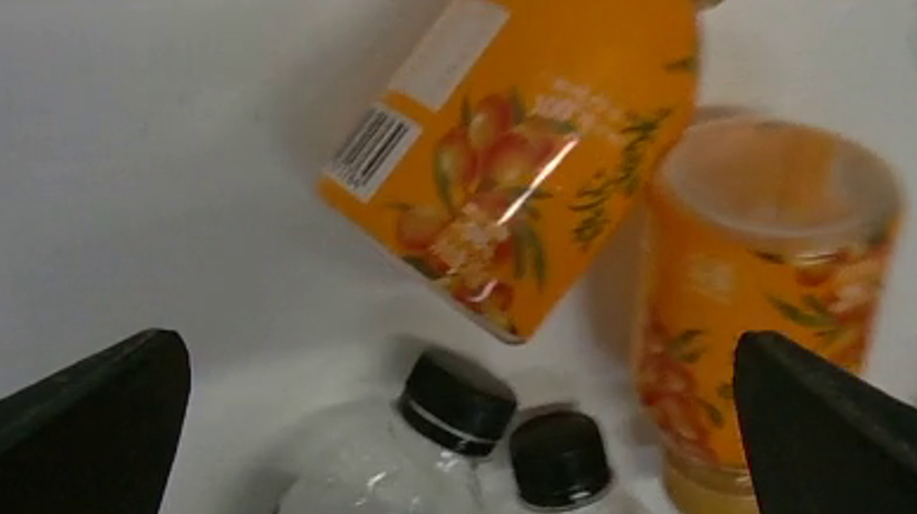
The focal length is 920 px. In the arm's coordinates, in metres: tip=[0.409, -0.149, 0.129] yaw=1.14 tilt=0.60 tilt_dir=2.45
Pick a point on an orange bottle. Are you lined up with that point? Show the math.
Orange bottle: pixel (512, 142)
Where the gripper would land, going straight down: (429, 264)
Gap right in the picture: about 0.019 m
Gap up in the picture: about 0.024 m
Picture right, in the arm's axes = (cos(yaw), sin(yaw)) = (cos(1.14), sin(1.14)) = (0.418, 0.909)
Picture up, in the arm's axes = (-sin(yaw), cos(yaw)) = (-0.909, 0.418)
Move = gap right * picture right + gap up * picture up = 0.019 * (0.418, 0.909) + 0.024 * (-0.909, 0.418) = (-0.014, 0.027) m
New position = tip + move = (0.409, -0.149) + (-0.014, 0.027) = (0.395, -0.122) m
Distance to move = sqrt((-0.014)^2 + 0.027^2) = 0.030 m
Lined up (within 0.02 m)? 0.030 >= 0.02, so no
